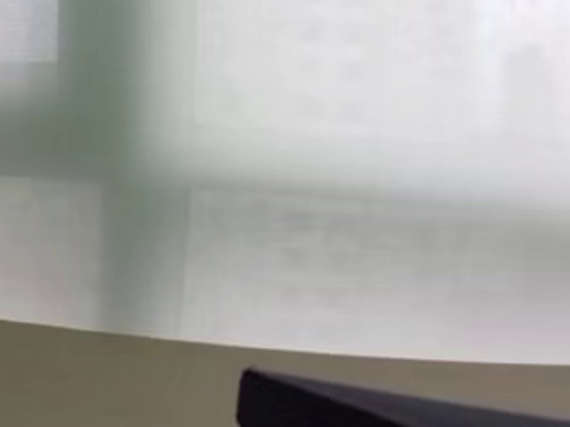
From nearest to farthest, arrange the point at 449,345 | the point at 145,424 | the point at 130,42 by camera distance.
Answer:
the point at 145,424 → the point at 130,42 → the point at 449,345

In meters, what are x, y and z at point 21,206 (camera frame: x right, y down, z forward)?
(-0.254, -0.007, 0.589)

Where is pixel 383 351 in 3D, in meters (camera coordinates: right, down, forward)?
(0.107, 0.138, 0.658)

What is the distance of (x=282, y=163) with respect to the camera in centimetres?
61.8

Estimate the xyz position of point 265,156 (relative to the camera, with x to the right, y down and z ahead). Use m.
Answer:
(-0.018, -0.053, 0.615)

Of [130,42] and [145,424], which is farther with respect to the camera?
[130,42]

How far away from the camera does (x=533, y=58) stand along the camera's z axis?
2.060 ft

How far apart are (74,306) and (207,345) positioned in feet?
0.51

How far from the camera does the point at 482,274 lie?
0.66m

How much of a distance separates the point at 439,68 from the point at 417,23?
0.156ft

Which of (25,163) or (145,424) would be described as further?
(25,163)

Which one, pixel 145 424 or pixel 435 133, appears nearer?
pixel 145 424

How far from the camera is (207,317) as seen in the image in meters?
0.63

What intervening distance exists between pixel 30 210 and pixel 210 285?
0.19 meters

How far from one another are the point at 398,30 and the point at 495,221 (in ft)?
0.70

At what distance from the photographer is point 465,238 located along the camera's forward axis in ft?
2.13

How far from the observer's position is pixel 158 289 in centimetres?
62.3

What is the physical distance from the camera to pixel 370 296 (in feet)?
2.13

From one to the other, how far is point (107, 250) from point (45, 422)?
0.820 feet

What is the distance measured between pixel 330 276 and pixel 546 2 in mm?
365

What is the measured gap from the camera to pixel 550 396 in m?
0.52

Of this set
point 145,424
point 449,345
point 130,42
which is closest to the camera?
point 145,424

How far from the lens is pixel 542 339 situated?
2.221 ft
